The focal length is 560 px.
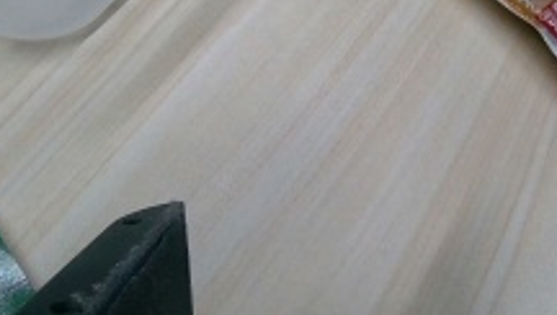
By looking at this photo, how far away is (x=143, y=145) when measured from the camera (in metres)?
0.162

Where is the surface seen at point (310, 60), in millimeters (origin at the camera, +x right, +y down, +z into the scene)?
(11, -30, 177)

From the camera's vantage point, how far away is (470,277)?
0.458 feet

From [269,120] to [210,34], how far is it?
3.7cm

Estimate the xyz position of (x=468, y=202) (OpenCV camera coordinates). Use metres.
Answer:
(0.053, 0.013, 0.151)

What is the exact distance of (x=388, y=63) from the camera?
0.177m

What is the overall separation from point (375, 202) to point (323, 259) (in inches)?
0.87

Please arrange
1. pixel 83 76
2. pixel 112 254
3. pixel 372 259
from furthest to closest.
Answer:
pixel 83 76 → pixel 372 259 → pixel 112 254

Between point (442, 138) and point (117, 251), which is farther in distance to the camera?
point (442, 138)

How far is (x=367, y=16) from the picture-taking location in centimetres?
18.7

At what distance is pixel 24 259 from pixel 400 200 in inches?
3.85

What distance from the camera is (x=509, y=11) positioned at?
188 millimetres

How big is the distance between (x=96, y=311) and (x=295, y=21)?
0.444 ft

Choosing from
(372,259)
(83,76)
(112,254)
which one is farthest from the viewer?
(83,76)

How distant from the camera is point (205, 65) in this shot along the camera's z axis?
17.6 centimetres

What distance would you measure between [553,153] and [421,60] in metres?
0.050

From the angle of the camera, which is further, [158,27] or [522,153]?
[158,27]

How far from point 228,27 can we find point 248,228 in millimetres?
70

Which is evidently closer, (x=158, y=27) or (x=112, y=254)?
(x=112, y=254)

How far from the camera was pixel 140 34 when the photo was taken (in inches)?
7.19

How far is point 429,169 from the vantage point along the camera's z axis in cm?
15.7

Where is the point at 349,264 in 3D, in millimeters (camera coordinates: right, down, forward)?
(19, 28, 142)

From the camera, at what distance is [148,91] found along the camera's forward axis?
0.562 ft
